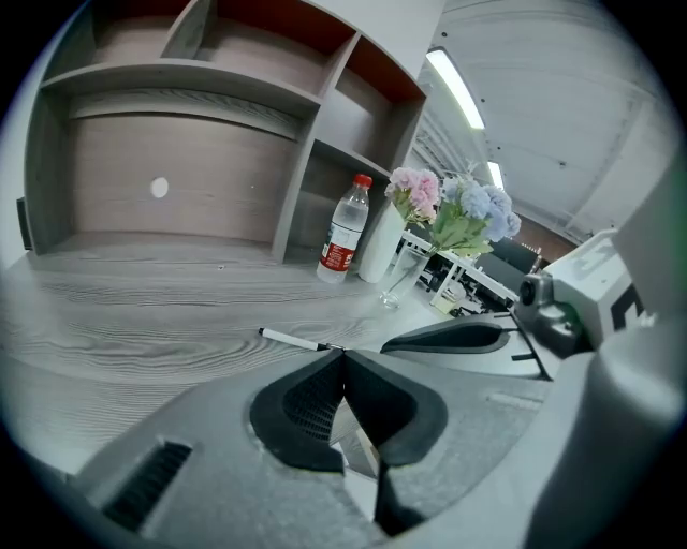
- the surface at <462, 269> vs the surface at <389, 163> depth delta: 177.9 cm
- depth at the surface at <355, 310>: 29.2 cm
- the surface at <206, 181> distance to camera: 27.5 cm
- depth at the surface at <421, 347>: 10.1 cm
- camera depth of the surface at <308, 235>: 48.3 cm
- the surface at <244, 207> camera distance: 35.2 cm
- Euclidean distance the surface at <244, 207> to the surface at <308, 235>: 19.8 cm
